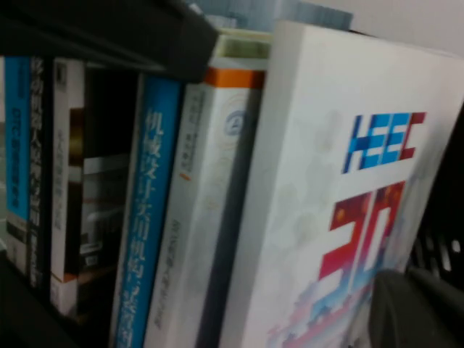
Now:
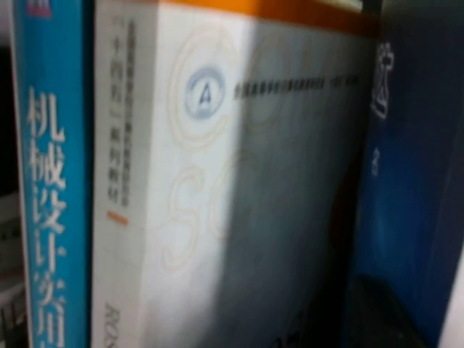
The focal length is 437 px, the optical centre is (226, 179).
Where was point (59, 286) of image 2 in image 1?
[149, 206]
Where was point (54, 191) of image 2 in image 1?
[153, 158]
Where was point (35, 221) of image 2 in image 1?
[141, 171]
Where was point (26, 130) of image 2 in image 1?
[143, 126]
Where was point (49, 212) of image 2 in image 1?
[149, 168]
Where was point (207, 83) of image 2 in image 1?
[237, 119]
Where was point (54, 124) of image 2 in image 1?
[158, 126]
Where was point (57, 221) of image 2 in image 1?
[153, 173]
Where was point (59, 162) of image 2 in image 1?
[158, 144]
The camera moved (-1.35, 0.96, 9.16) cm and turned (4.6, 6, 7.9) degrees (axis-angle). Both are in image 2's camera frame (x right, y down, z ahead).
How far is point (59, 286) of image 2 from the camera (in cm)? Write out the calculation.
Match in image 1: (149, 206)
Lens distortion: small
With the camera's turn undone = (149, 206) rotated by (-4.6, -6, -7.9) degrees = (107, 256)
Parallax in x = 107 − 59 = 48 px
Pixels from centre = 107 − 226 = -119 px
Depth = (focal length × move right − pixels from centre × move ahead) ÷ parallax = (437 × (-1.35) − (-119) × 9.16) ÷ 48 = (-589.95 − (-1090.04)) ÷ 48 = 500.09 ÷ 48 = 10.4 cm
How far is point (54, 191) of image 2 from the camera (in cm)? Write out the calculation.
Match in image 1: (153, 158)
Lens distortion: small
With the camera's turn undone = (153, 158) rotated by (-4.6, -6, -7.9) degrees = (105, 207)
Parallax in x = 105 − 54 = 51 px
Pixels from centre = 105 − 226 = -121 px
Depth = (focal length × move right − pixels from centre × move ahead) ÷ parallax = (437 × (-1.35) − (-121) × 9.16) ÷ 51 = (-589.95 − (-1108.36)) ÷ 51 = 518.41 ÷ 51 = 10.2 cm
